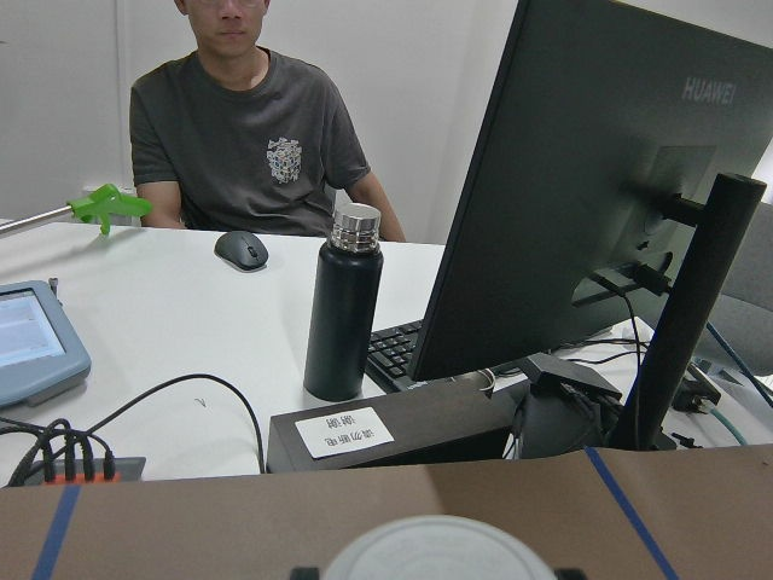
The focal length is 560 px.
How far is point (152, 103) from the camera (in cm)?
114.1
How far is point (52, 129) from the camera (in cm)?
196.4
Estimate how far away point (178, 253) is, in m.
0.922
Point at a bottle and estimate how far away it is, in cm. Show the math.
Pixel: (350, 260)
Endpoints: (315, 297), (374, 307)
Size in the image = sqrt((374 - 315)**2 + (307 - 297)**2) = 60 px
Real size ~ 6.5 cm
Depth = focal length * real size / size in the image = 560 * 6.5 / 60 = 60.7 cm
